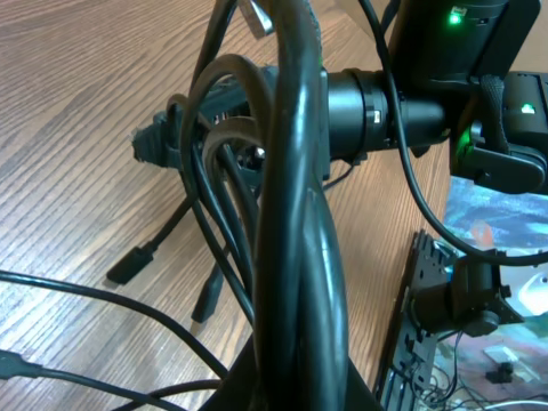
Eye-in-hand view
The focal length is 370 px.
Prompt: From where the camera sits, does the surface at 212,375 lie nearer than the surface at 160,81?
Response: yes

Prompt: How far does the camera sit from the surface at 249,21, in mm?
Response: 247 millimetres.

Prompt: Ranking the surface at 372,384 and the surface at 530,352 by distance from the camera, which comes out farther?
Response: The surface at 530,352 lies farther out.

Prompt: Estimate the distance from the camera to the surface at 85,103. Measure in mm.
Response: Maybe 423 millimetres.

Prompt: Checking: how far is the surface at 91,55 from my camera right now, in mm?
Response: Depth: 451 millimetres.

Prompt: What's the length of the vector from the surface at 372,384 to the surface at 160,81, in mm?
Response: Around 472 millimetres, point to point.

